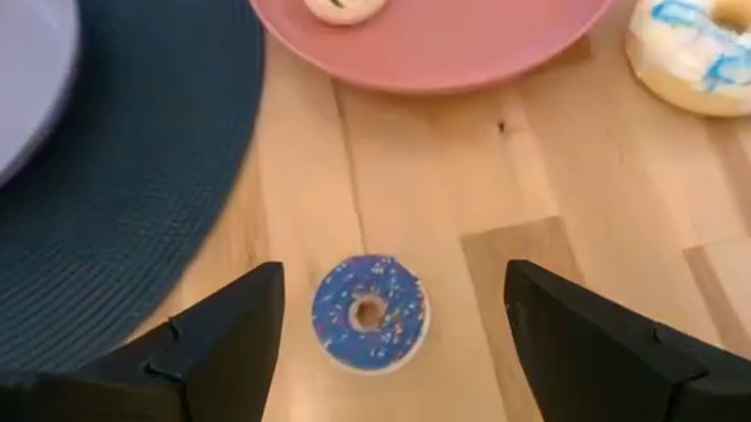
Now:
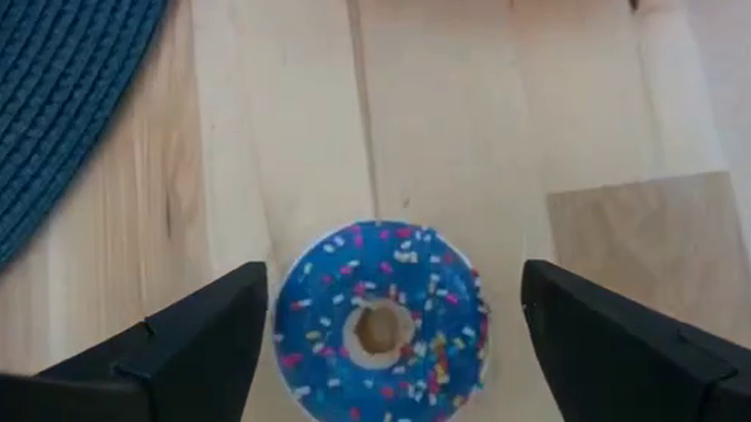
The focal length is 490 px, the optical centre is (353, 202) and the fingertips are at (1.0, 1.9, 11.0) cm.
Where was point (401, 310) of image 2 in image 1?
[378, 299]
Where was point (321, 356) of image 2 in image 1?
[336, 324]
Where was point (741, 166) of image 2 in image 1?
[568, 212]
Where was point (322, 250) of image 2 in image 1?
[335, 271]
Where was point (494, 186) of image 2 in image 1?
[429, 234]
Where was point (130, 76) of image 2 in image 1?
[226, 193]
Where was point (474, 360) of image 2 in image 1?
[416, 320]
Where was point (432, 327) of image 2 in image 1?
[393, 306]
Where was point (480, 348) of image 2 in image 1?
[419, 314]
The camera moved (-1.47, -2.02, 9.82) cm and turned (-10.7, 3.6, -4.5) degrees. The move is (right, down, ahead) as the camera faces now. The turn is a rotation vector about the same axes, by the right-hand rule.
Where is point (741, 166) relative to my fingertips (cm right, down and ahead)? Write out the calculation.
Same point in image 1: (568, 212)
Lens distortion: small
Without the rotation = (568, 212) rotated by (10.7, -3.6, 4.5) degrees = (536, 136)
Shift in x = 536 - 741 = -205 px
Pixels from centre = 536 - 353 = 183 px
Depth = (focal length * move right - pixels from centre * move ahead) / shift = (490 * (-1.47) - 183 * 9.82) / (-205) = (-720.3 - 1797.06) / (-205) = -2517.36 / (-205) = 12.3 cm
Right of the camera ~ 9.9 cm
Down from the camera ~ -0.9 cm
Offset = (right, down, depth) - fingertips = (9.9, -0.9, 12.3) - (1.0, 1.9, 11.0) = (8.9, -2.8, 1.3) cm
Would closing now pinch that exact spot? no
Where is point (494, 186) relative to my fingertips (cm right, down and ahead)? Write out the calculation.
Same point in image 1: (429, 234)
Lens distortion: small
Without the rotation = (429, 234) rotated by (10.7, -3.6, 4.5) degrees = (399, 147)
Shift in x = 399 - 494 = -95 px
Pixels from centre = 399 - 353 = 46 px
Depth = (focal length * move right - pixels from centre * move ahead) / shift = (490 * (-1.47) - 46 * 9.82) / (-95) = (-720.3 - 451.72) / (-95) = -1172.02 / (-95) = 12.3 cm
Right of the camera = (x - centre x) * depth / focal length = (494 - 353) * 12.3 / 490 = 3.5 cm
Down from the camera = (y - centre y) * depth / focal length = (186 - 202) * 12.3 / 490 = -0.4 cm
Offset = (right, down, depth) - fingertips = (3.5, -0.4, 12.3) - (1.0, 1.9, 11.0) = (2.5, -2.3, 1.3) cm
Would closing now pinch that exact spot? no
